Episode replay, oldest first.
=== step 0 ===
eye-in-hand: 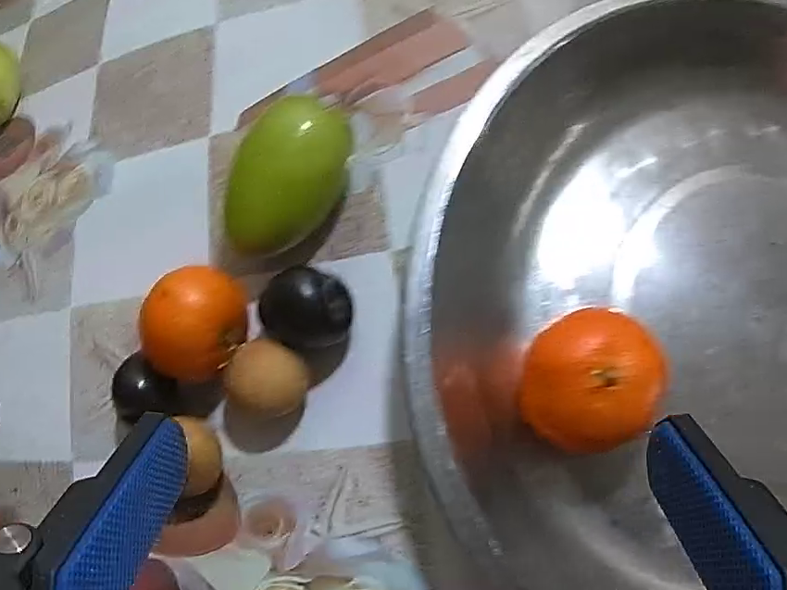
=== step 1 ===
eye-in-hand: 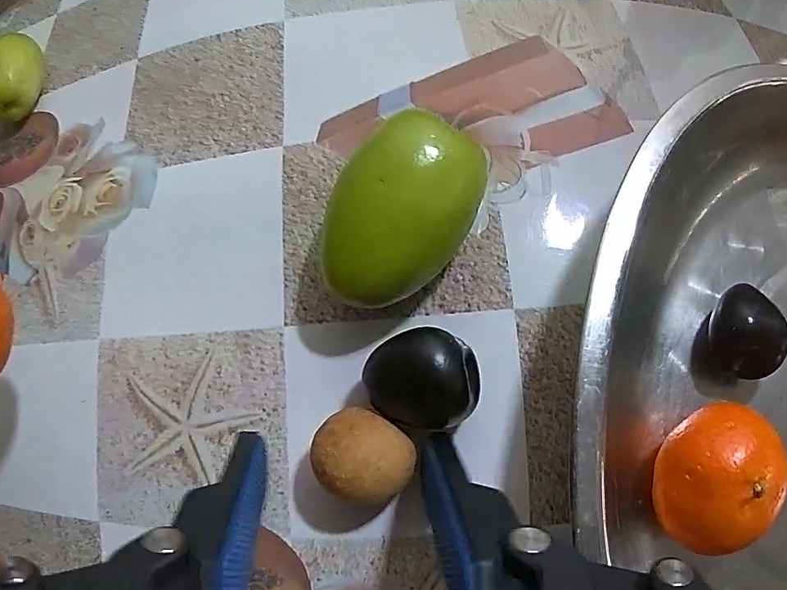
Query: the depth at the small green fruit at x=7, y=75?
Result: Its depth is about 16.7 centimeters.
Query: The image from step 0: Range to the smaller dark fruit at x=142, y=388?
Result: I'd say 16.2 centimeters.
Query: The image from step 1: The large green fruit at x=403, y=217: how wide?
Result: About 3.6 centimeters, judging by the image.
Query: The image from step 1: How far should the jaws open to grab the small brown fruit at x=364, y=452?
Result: 2.6 centimeters or so.
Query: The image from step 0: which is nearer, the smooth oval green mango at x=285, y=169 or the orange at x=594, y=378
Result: It's the orange.
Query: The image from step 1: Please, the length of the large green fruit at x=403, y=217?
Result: I'd guess 5.3 centimeters.
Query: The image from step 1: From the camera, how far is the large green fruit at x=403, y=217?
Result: It's about 11.5 centimeters away.
